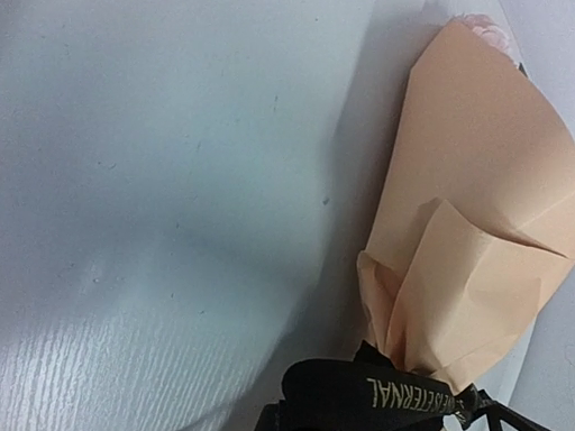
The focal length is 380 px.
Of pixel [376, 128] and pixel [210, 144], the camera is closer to pixel [210, 144].
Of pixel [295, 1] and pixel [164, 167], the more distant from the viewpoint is pixel [295, 1].
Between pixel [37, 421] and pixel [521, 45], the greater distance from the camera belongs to pixel [521, 45].
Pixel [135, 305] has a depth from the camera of 14 centimetres.
